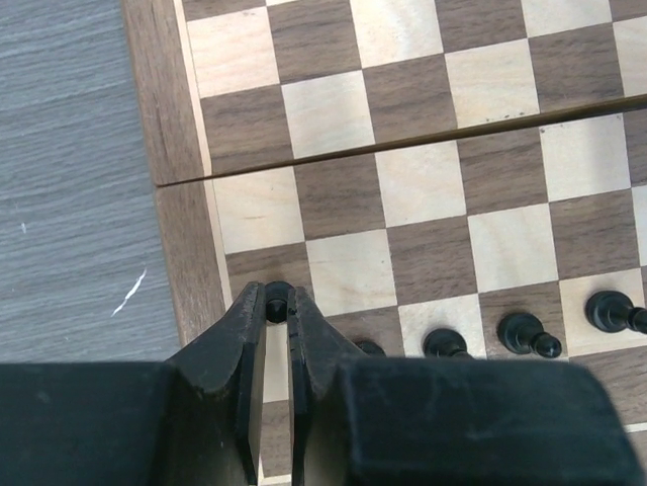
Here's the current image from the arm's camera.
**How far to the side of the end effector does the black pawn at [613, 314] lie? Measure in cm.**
right by 12.2 centimeters

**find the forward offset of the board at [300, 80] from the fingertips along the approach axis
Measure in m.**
approximately 0.068 meters

